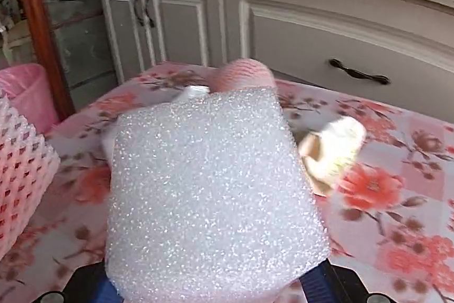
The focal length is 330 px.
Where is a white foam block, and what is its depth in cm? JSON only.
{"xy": [214, 220], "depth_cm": 8.7}
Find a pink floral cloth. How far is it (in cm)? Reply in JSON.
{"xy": [444, 218], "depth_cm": 25.8}
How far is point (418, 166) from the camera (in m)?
0.324
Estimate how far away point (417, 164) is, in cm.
32.5
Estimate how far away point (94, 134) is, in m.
0.423
